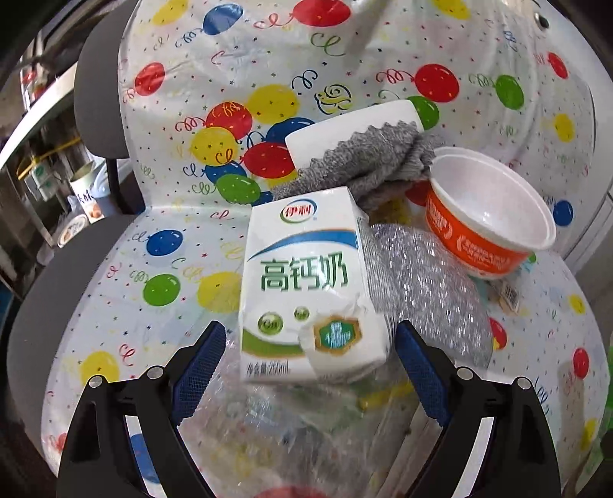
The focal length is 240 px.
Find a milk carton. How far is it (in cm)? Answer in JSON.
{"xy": [309, 322], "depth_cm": 10.2}
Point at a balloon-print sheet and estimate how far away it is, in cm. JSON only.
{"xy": [218, 80], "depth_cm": 15.8}
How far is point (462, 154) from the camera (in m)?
0.20
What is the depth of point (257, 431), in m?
0.11
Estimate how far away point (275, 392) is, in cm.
12.3
